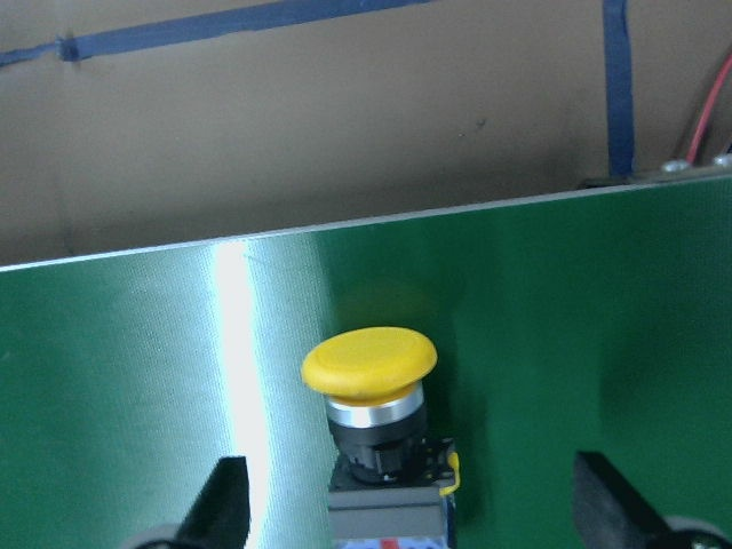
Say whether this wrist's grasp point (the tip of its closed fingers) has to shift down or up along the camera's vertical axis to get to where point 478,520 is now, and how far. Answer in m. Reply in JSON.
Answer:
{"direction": "down", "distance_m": 0.025}

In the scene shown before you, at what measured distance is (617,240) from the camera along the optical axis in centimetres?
15.9

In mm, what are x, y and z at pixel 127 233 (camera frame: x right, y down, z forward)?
(-115, -19, 254)

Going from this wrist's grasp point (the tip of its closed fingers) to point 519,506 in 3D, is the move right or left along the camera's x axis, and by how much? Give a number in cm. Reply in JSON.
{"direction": "right", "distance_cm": 3.9}

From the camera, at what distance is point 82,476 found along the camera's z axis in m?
0.20

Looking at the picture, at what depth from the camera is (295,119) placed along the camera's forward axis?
23.5cm

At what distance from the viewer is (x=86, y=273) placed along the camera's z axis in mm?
186

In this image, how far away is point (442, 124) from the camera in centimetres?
22.7

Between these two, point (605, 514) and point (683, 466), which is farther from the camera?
point (683, 466)

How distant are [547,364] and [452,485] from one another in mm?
48

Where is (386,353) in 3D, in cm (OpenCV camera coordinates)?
(0.5, 2.3, 15.7)

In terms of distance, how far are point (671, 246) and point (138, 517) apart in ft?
0.67

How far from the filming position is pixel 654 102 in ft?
0.70

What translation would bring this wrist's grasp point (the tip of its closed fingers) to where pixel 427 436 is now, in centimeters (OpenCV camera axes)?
(0.8, -0.4, 1.6)

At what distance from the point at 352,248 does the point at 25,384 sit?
0.441 feet

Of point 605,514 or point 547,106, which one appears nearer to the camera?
point 605,514

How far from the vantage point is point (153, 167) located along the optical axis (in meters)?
0.25

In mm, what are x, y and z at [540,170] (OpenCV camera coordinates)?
(73, -44, 224)

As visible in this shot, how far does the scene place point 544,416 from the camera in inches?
6.76

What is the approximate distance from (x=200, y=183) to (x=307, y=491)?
0.469 ft

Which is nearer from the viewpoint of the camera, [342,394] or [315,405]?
[342,394]

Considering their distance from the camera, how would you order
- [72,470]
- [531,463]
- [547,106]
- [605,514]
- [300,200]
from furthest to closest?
1. [300,200]
2. [547,106]
3. [72,470]
4. [531,463]
5. [605,514]

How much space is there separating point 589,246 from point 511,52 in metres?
0.10

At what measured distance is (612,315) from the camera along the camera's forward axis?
164 millimetres

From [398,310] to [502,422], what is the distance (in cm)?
5.0

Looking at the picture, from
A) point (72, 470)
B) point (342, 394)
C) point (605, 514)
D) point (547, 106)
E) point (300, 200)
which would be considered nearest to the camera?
point (605, 514)

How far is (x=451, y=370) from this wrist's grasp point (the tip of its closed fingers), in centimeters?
3.3
